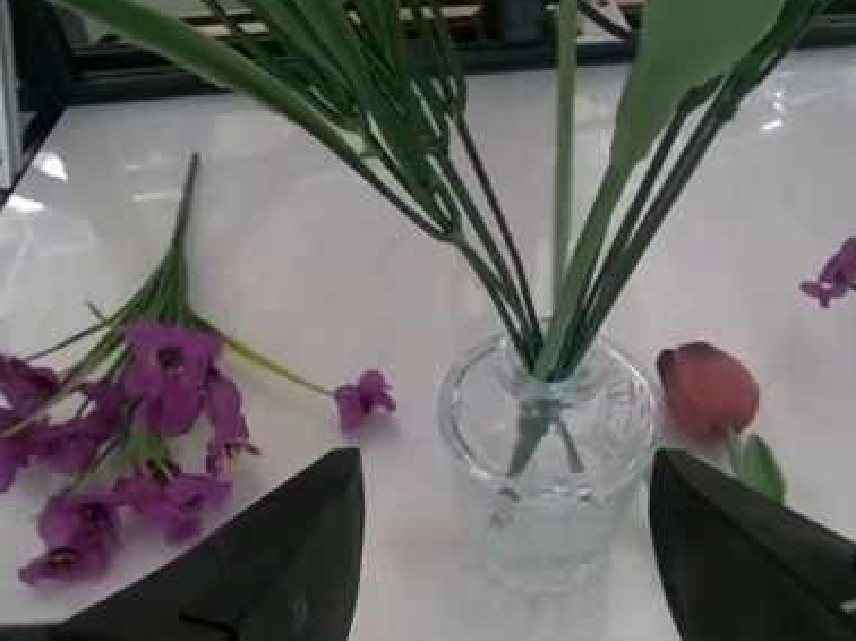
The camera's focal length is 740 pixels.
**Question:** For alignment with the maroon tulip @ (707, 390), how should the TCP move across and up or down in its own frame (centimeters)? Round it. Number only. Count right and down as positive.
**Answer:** 10, 6

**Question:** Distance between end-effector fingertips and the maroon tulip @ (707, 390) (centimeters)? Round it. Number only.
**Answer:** 22

